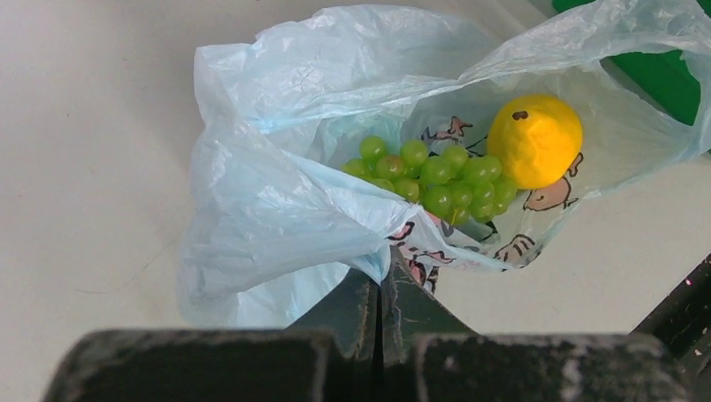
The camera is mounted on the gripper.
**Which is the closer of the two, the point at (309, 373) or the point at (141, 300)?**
That's the point at (309, 373).

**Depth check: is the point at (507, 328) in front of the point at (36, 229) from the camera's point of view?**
yes

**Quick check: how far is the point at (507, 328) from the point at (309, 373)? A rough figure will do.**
Close to 34 cm.

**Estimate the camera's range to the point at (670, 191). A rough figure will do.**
35 cm or so.

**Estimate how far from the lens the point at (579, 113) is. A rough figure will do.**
Its depth is about 37 cm.

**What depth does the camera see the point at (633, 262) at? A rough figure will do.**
Maybe 34 cm.

